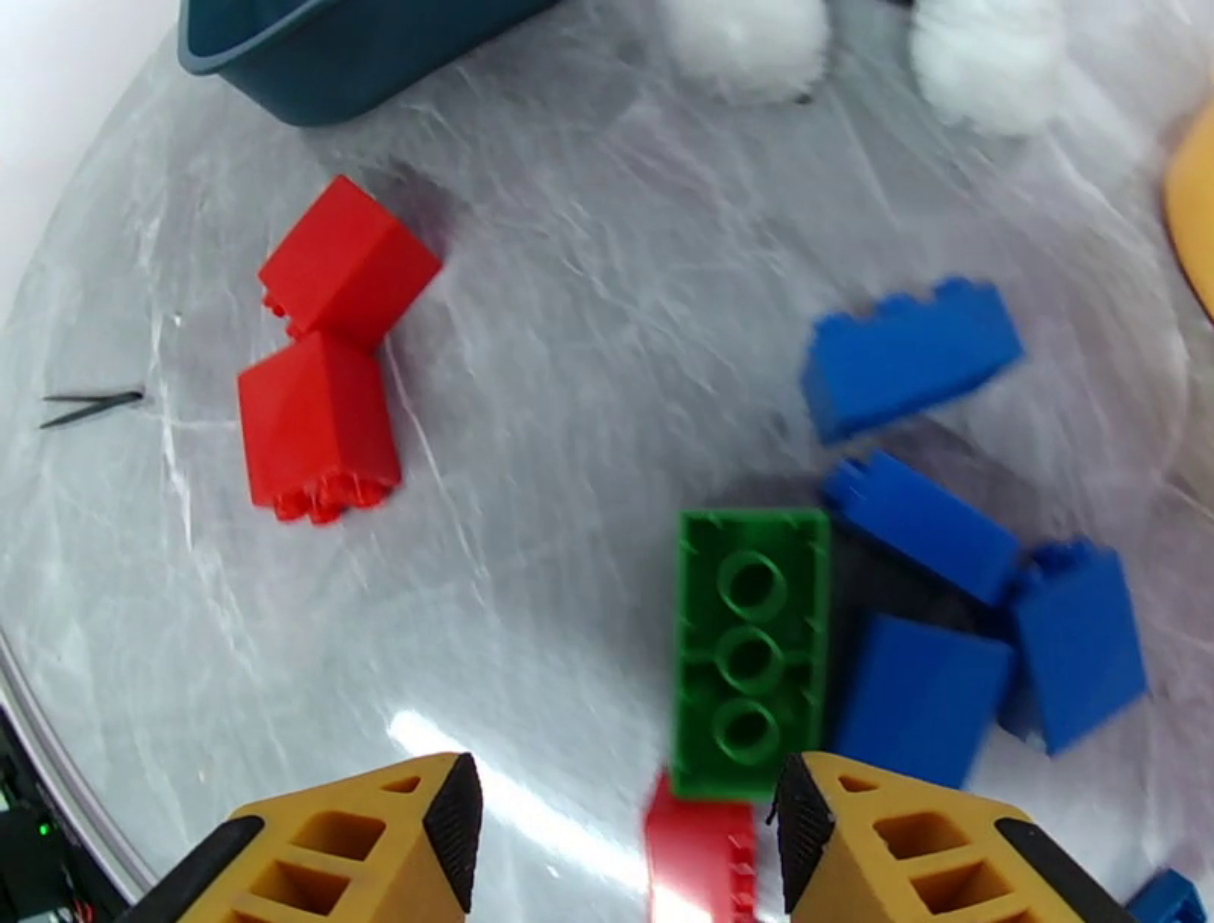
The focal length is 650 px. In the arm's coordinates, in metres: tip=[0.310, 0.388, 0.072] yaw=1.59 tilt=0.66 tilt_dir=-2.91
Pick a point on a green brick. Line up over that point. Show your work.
Green brick: pixel (751, 565)
Going straight down, the gripper lands at: (665, 726)
Error right in the picture ≈ 0.019 m
Error up in the picture ≈ 0.035 m
Picture right, in the arm's axes = (cos(yaw), sin(yaw)) = (cos(1.59), sin(1.59)) = (-0.019, 1.000)
Picture up, in the arm's axes = (-sin(yaw), cos(yaw)) = (-1.000, -0.019)
Move = error right × picture right + error up × picture up = 0.019 × (-0.019, 1.000) + 0.035 × (-1.000, -0.019) = (-0.035, 0.018) m
Goal = tip + move = (0.310, 0.388) + (-0.035, 0.018) = (0.275, 0.406) m
Length of the move = √((-0.035)² + 0.018²) = 0.039 m
Lined up to begin with (within 0.02 m)? 0.039 ≥ 0.02, so no
